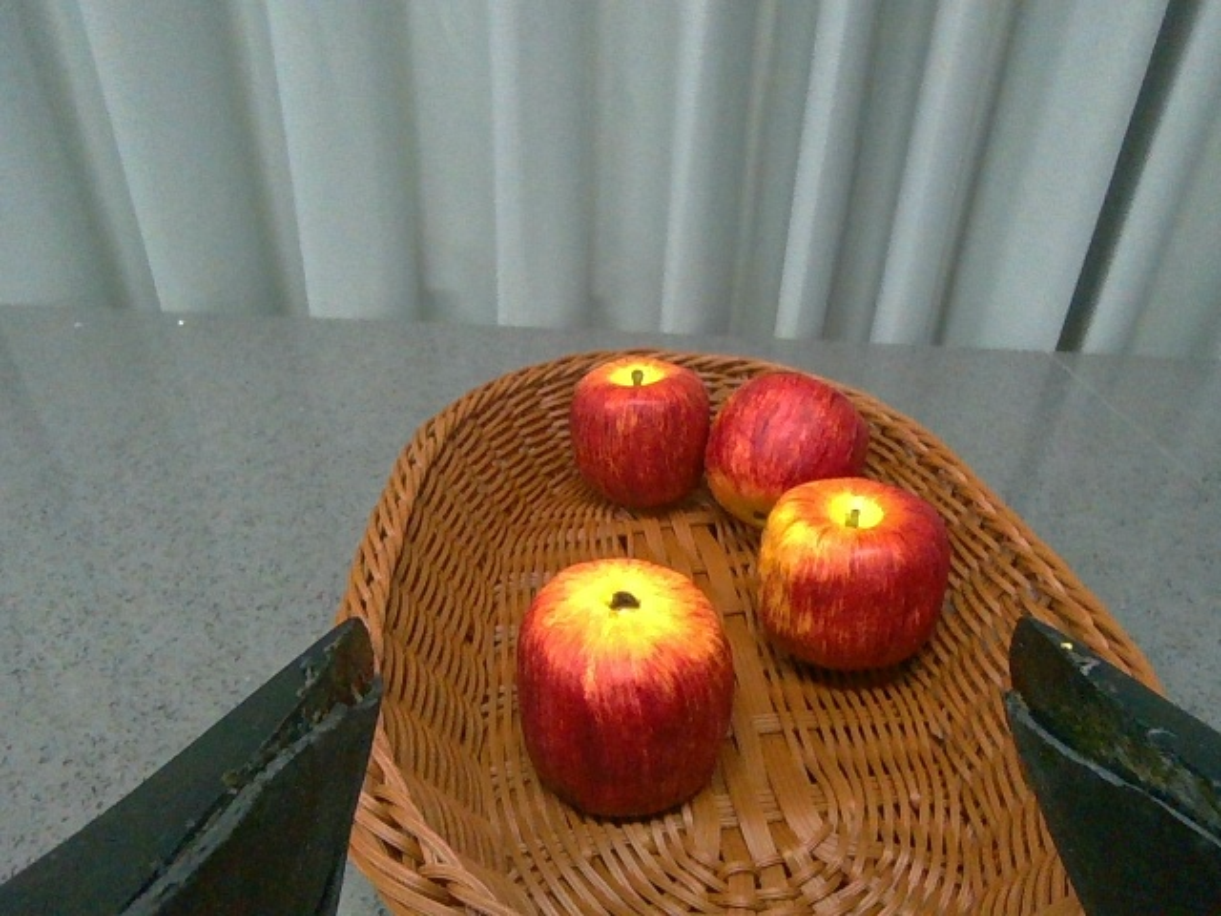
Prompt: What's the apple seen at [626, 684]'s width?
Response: 6.4 cm

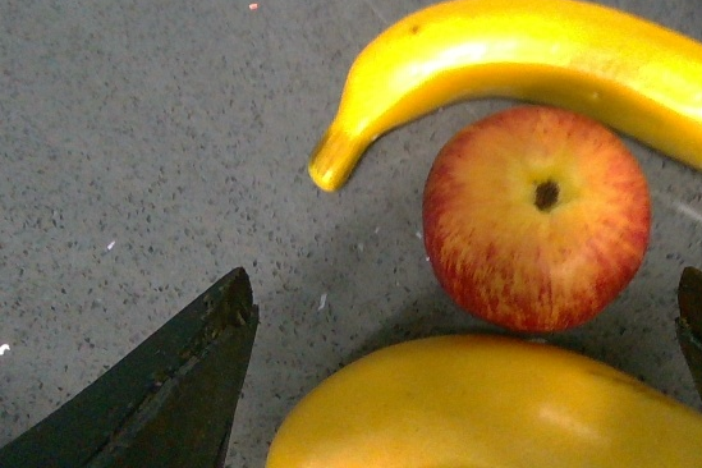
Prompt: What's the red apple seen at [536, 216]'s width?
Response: 6.1 cm

